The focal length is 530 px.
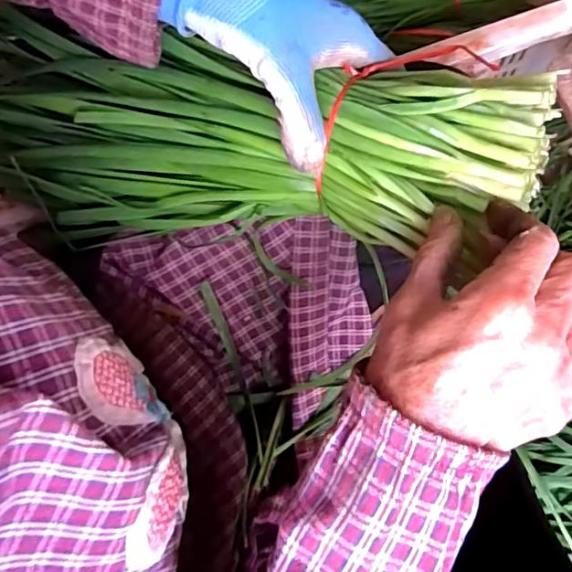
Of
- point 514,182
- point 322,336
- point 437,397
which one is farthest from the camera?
point 322,336

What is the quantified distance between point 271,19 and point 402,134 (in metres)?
0.090

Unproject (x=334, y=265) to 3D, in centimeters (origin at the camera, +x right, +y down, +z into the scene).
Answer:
(4.2, -1.8, 39.3)

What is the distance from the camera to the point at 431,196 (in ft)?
0.873

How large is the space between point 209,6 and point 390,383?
207 mm

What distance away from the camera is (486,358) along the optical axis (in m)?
0.201

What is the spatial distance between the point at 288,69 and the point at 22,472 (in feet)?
0.676

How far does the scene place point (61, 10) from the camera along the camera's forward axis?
1.002 ft

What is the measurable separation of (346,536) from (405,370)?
6.5cm

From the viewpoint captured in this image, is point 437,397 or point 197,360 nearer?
point 437,397

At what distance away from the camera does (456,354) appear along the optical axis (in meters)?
0.203

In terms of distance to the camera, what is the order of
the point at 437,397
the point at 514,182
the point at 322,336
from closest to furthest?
1. the point at 437,397
2. the point at 514,182
3. the point at 322,336

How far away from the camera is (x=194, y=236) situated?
41.8cm

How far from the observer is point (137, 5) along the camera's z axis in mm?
282

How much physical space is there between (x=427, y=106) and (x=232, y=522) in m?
0.296

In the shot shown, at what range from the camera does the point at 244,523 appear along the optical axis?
402mm

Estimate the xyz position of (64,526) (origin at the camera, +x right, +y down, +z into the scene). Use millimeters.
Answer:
(-79, 90, 244)

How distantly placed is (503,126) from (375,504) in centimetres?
17.9

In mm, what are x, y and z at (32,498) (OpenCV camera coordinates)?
(-88, 76, 236)

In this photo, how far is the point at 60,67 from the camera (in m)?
0.346

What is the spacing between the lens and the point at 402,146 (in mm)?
264
